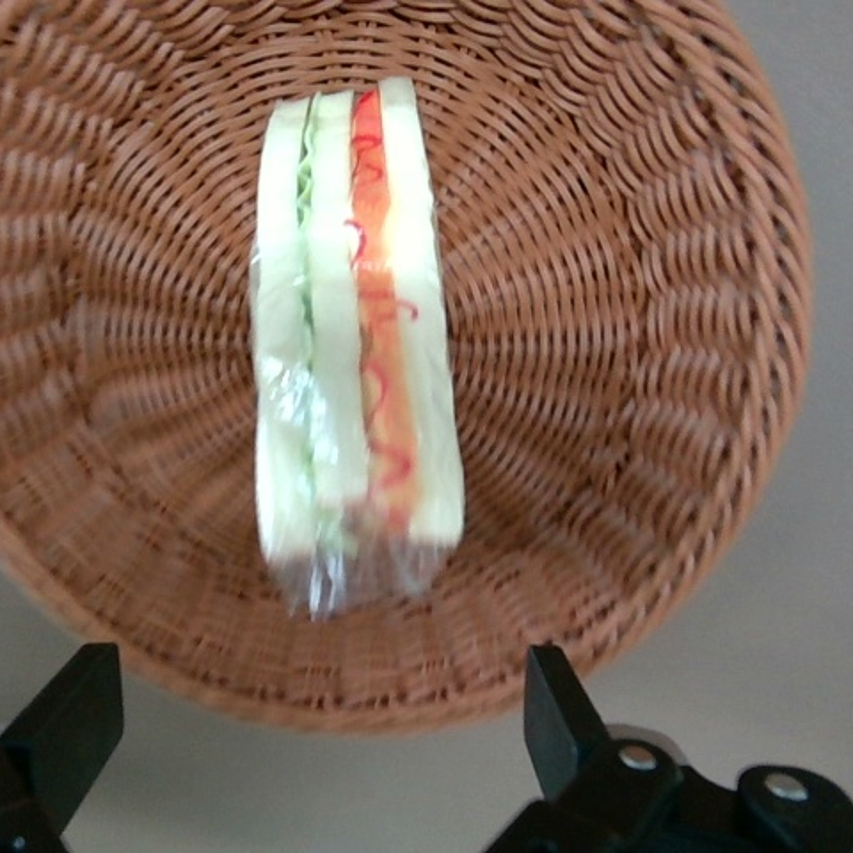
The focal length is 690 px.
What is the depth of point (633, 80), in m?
0.21
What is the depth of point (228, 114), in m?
0.24
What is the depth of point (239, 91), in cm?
23.5
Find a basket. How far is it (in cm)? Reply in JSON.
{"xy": [644, 356], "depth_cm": 25.4}
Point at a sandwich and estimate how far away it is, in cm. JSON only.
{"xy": [349, 340], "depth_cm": 18.1}
